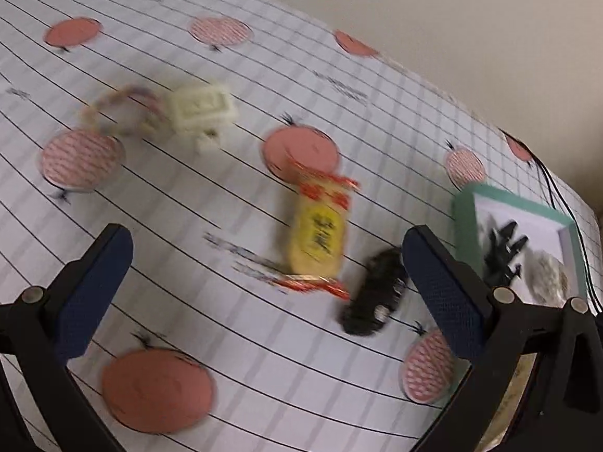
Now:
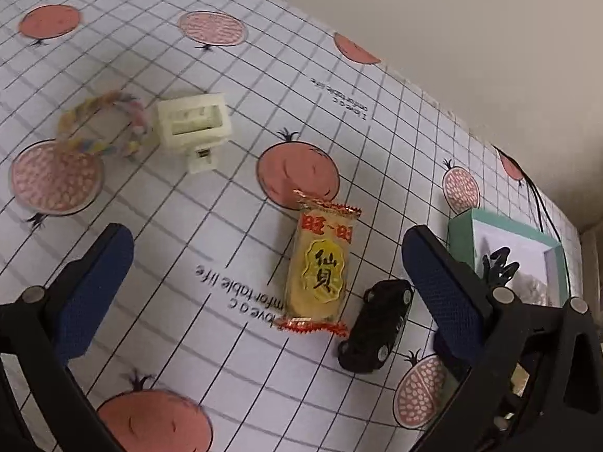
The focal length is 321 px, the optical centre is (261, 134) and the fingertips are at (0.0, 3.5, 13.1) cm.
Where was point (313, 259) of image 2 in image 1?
[312, 225]
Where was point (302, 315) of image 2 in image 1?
[302, 275]
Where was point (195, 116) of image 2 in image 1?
[204, 104]
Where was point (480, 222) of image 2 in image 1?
[486, 199]
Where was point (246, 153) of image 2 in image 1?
[252, 135]
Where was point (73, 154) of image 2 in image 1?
[95, 140]
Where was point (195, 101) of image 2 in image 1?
[203, 91]
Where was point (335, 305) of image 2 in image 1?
[335, 267]
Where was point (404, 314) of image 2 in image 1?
[405, 279]
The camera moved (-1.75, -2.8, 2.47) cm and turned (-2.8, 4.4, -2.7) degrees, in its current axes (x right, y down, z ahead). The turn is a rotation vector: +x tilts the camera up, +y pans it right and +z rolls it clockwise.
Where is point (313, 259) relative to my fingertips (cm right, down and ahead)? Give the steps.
In image 1: (312, 225)
Lens distortion: too large to triangulate
Depth ~ 18.8 cm
Right of the camera ~ 3.2 cm
Down from the camera ~ 7.8 cm
From the fingertips = (right, down, depth) - fingertips = (3.2, 7.8, 18.8) - (0.0, 3.5, 13.1) = (3.2, 4.3, 5.7) cm
Would the fingertips close on that exact spot? no
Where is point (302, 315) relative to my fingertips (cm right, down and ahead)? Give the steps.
In image 1: (302, 275)
Lens distortion: too large to triangulate
Depth ~ 16.8 cm
Right of the camera ~ 2.5 cm
Down from the camera ~ 10.8 cm
From the fingertips = (right, down, depth) - fingertips = (2.5, 10.8, 16.8) - (0.0, 3.5, 13.1) = (2.5, 7.3, 3.7) cm
Would the fingertips close on that exact spot? no
